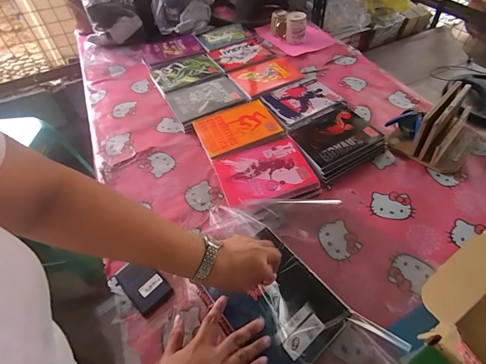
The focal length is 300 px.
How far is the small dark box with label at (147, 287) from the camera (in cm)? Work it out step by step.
Edges: (124, 266), (160, 306)
True size ≈ 9.8 cm
Size in pixels = √((160 − 124)² + (306 − 266)²) = 54 px
Depth = focal length × true size ÷ size in pixels = 300 × 9.8 ÷ 54 = 54.4 cm
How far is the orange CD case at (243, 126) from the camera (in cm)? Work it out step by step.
Edges: (199, 141), (272, 116)
True size ≈ 20.3 cm
Size in pixels = √((272 − 199)² + (141 − 116)²) = 77 px
Depth = focal length × true size ÷ size in pixels = 300 × 20.3 ÷ 77 = 79.1 cm
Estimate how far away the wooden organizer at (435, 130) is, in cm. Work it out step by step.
Edges: (390, 148), (470, 86)
True size ≈ 24.2 cm
Size in pixels = √((470 − 390)² + (148 − 86)²) = 101 px
Depth = focal length × true size ÷ size in pixels = 300 × 24.2 ÷ 101 = 71.9 cm
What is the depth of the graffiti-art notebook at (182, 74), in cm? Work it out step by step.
Edges: (154, 84), (215, 63)
True size ≈ 21.4 cm
Size in pixels = √((215 − 154)² + (84 − 63)²) = 65 px
Depth = focal length × true size ÷ size in pixels = 300 × 21.4 ÷ 65 = 98.8 cm
